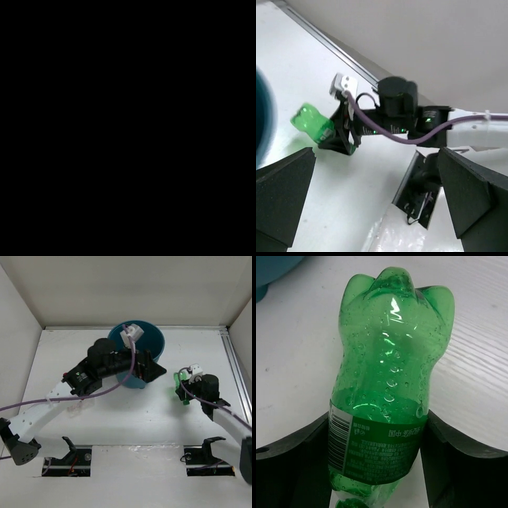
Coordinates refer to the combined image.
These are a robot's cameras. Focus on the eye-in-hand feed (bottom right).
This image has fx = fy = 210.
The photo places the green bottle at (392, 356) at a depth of 98 millimeters.
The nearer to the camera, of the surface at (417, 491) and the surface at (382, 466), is the surface at (382, 466).
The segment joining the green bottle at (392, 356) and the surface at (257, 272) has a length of 134 millimeters.
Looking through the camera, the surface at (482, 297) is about 168 millimeters away.
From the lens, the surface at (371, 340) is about 99 millimeters away.
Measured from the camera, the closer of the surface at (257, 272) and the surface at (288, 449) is the surface at (288, 449).
